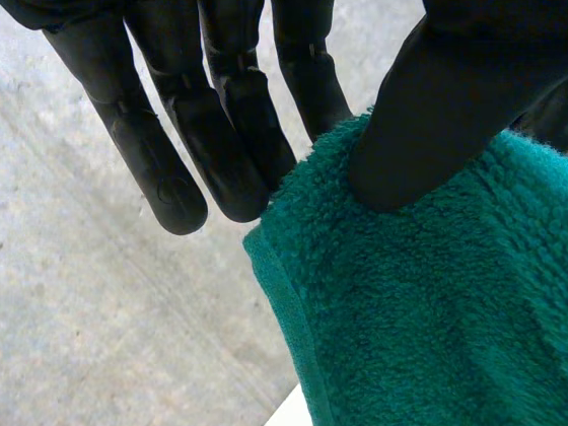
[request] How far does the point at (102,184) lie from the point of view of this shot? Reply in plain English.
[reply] The z-distance from the camera to the point at (102,184) is 66.5cm.
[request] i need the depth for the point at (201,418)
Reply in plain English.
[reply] The depth at the point at (201,418) is 62.7cm.
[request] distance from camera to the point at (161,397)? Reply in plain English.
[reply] The image puts the point at (161,397) at a depth of 61.4cm.
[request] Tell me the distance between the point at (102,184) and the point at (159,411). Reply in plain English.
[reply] The actual distance between the point at (102,184) and the point at (159,411) is close to 37.7cm.
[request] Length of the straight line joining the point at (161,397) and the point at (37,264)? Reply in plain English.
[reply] The distance separating the point at (161,397) and the point at (37,264) is roughly 27.9cm.
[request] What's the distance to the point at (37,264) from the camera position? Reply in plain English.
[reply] The point at (37,264) is at a depth of 59.7cm.
